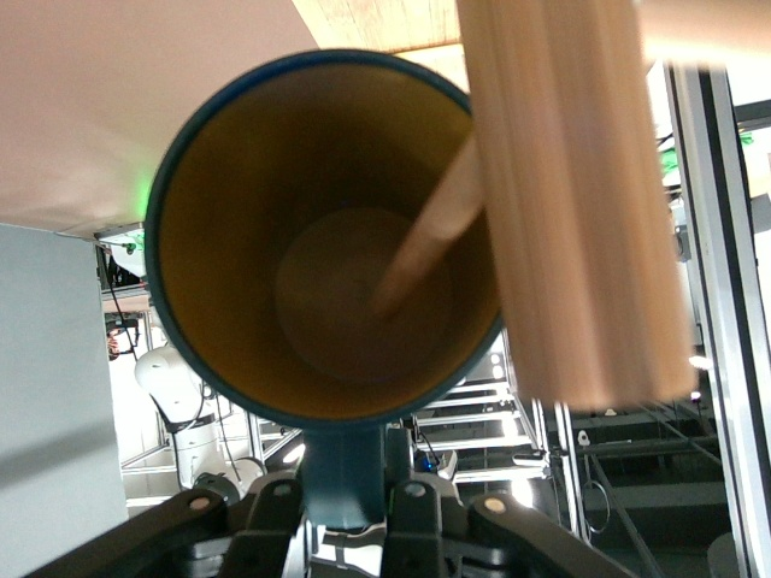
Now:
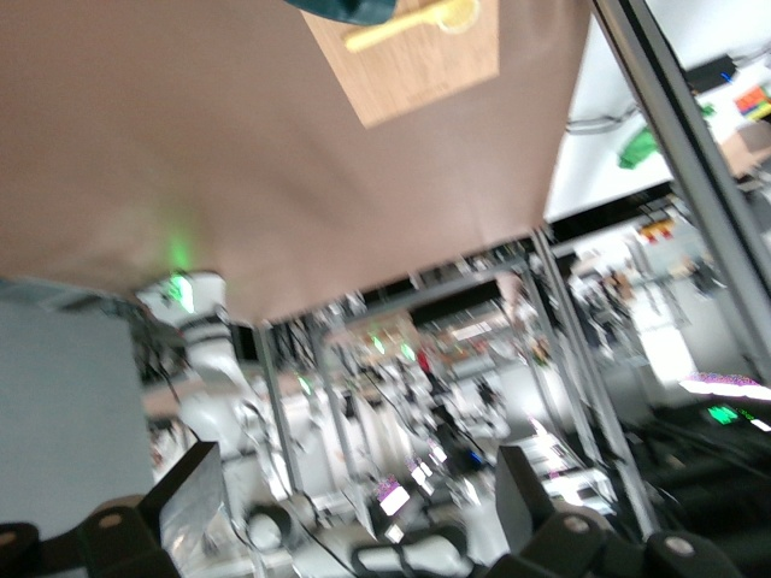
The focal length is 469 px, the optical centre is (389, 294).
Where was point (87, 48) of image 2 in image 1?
[17, 37]
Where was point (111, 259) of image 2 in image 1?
[65, 210]
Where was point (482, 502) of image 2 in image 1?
hidden
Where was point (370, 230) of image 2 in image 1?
hidden
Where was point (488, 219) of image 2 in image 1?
hidden
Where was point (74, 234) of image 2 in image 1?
[18, 191]
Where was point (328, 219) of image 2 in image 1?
hidden
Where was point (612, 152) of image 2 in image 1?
hidden
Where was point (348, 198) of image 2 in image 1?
hidden
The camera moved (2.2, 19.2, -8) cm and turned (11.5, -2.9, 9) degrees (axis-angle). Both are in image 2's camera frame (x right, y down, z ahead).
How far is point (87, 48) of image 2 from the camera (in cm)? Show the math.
In image 1: (17, 37)
Lens distortion: small
Corrected for the turn = (17, 37) rotated by (-11.5, 2.9, -9) degrees = (53, 206)
Parallax in y = 206 - 48 = 158 px
Pixels from centre = 206 - 294 = -88 px
Depth = (focal length * move down - pixels from centre * move ahead) / parallax = (469 * 19.2 - (-88) * (-8)) / 158 = (9004.8 - 704) / 158 = 8300.8 / 158 = 52.5 cm
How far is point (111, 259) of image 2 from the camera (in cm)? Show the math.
In image 1: (65, 210)
Lens distortion: small
Corrected for the turn = (65, 210) rotated by (-11.5, 2.9, -9) degrees = (99, 354)
Parallax in y = 354 - 259 = 95 px
Pixels from centre = 354 - 294 = 60 px
Depth = (focal length * move down - pixels from centre * move ahead) / parallax = (469 * 19.2 - 60 * (-8)) / 95 = (9004.8 - (-480)) / 95 = 9484.8 / 95 = 99.8 cm
